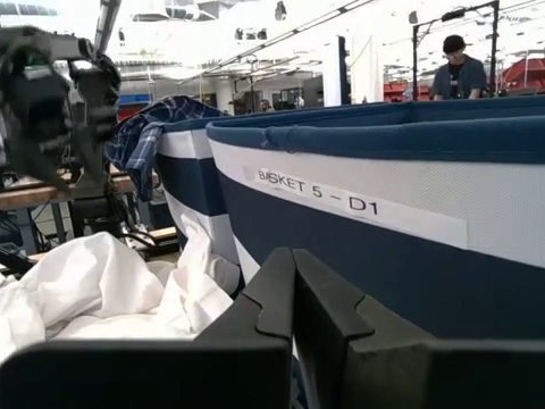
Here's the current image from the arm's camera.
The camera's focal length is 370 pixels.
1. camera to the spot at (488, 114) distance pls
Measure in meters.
0.371 m
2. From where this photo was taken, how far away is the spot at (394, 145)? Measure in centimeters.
10.9 cm
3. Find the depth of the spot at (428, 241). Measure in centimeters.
11.3 cm
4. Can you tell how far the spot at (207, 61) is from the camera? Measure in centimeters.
480.1 cm
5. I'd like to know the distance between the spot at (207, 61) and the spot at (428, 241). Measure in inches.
202.2 in
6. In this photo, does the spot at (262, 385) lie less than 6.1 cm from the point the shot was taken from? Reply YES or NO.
YES
